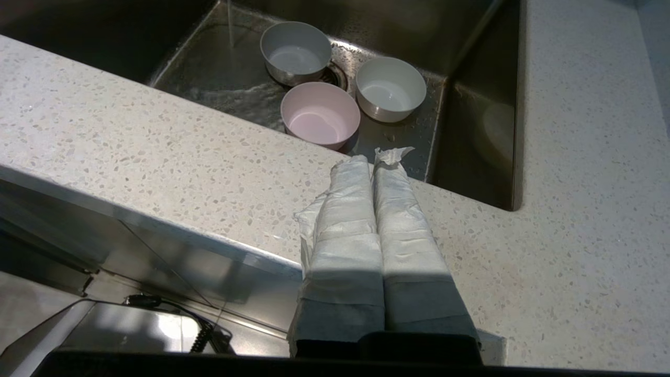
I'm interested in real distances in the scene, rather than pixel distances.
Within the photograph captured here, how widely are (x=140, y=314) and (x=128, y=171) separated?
62.6 centimetres

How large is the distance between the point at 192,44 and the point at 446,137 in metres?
0.47

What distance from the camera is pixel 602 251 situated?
0.27 meters

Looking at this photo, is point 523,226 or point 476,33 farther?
point 476,33

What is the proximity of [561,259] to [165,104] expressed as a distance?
32.9 centimetres

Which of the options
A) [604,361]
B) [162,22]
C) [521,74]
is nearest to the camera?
[604,361]

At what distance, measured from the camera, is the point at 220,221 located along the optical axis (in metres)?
0.23

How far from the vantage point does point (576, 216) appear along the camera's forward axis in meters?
0.28

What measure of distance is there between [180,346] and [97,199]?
0.60m

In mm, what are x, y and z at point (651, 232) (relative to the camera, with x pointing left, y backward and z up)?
(-263, -281, -36)

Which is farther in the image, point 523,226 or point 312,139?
point 312,139

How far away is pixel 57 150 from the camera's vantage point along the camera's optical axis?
23.1 cm

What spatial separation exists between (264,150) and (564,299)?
0.25m

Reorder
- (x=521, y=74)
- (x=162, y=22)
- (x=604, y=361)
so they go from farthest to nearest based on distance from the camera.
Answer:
(x=162, y=22) → (x=521, y=74) → (x=604, y=361)

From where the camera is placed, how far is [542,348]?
0.22m

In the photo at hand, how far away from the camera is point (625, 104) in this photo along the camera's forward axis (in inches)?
13.95

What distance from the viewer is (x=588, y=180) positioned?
297 mm

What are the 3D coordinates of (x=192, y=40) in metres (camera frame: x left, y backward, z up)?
(0.259, -0.600, 0.267)

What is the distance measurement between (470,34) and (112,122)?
0.54 meters

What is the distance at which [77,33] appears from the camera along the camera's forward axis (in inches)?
15.93

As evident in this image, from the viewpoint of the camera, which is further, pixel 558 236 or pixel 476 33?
pixel 476 33

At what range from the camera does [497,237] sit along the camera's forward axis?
25.7cm

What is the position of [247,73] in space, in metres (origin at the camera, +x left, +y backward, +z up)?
(0.156, -0.585, 0.202)
